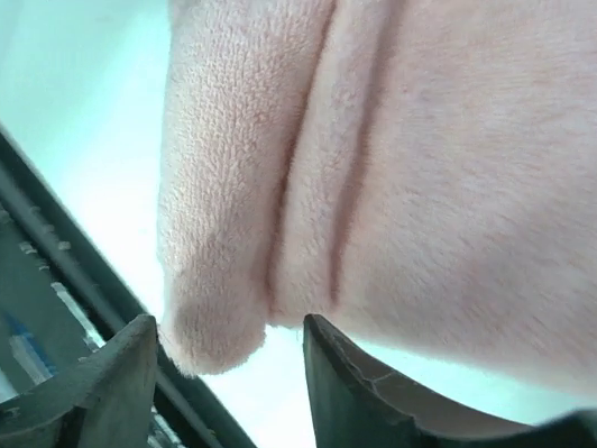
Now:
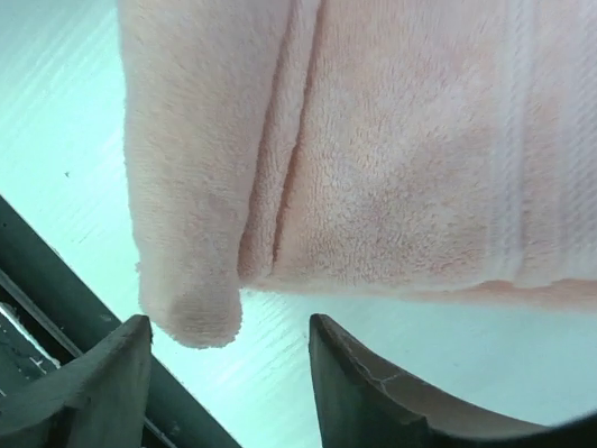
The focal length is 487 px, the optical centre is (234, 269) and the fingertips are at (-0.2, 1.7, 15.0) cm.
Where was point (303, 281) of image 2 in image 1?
[368, 333]
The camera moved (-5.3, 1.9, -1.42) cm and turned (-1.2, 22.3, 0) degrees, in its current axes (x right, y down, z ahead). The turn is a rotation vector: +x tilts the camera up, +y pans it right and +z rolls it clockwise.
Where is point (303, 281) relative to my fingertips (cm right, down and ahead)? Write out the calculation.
In image 1: (368, 333)
Lens distortion: small
Corrected for the turn = (368, 333) rotated by (1.2, -22.3, 0) degrees = (175, 321)
Parallax in x = 175 - 303 = -128 px
Pixels from centre = 175 - 234 = -59 px
Depth = (focal length * move right - pixels from centre * move ahead) / parallax = (487 * (-5.3) - (-59) * (-1.42)) / (-128) = (-2581.1 - 83.78) / (-128) = -2664.88 / (-128) = 20.8 cm
Right of the camera = (x - centre x) * depth / focal length = (303 - 234) * 20.8 / 487 = 2.9 cm
Down from the camera = (y - centre y) * depth / focal length = (281 - 269) * 20.8 / 487 = 0.5 cm
From the fingertips = (right, down, depth) - fingertips = (2.9, 0.5, 20.8) - (-0.2, 1.7, 15.0) = (3.1, -1.2, 5.8) cm
Between the fingers? no
